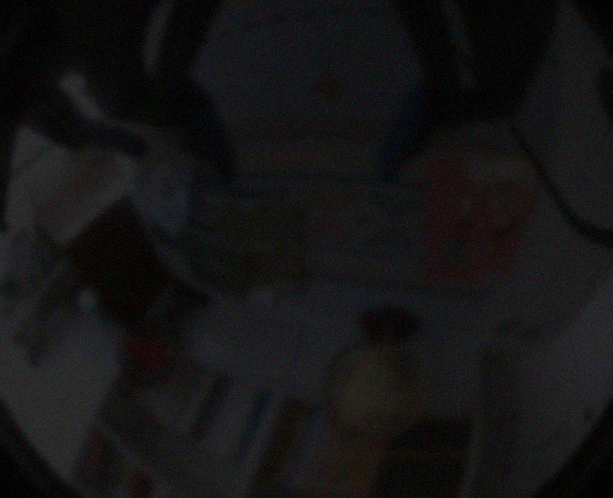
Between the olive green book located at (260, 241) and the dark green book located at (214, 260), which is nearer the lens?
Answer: The olive green book
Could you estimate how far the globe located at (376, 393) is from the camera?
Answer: Roughly 11.6 in
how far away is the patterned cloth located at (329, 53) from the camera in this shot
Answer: Roughly 8.1 in
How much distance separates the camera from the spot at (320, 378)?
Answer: Roughly 19.4 in
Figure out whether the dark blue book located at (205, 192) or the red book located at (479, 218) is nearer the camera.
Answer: The red book
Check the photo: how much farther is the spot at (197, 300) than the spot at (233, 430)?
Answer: Roughly 9.1 in
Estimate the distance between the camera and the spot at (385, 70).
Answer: Roughly 8.0 in
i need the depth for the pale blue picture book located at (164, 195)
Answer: Roughly 16.0 in
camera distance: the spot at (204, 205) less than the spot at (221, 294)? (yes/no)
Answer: Yes
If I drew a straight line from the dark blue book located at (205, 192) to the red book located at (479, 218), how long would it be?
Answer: Roughly 17.2 in
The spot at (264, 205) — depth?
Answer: Roughly 14.3 in
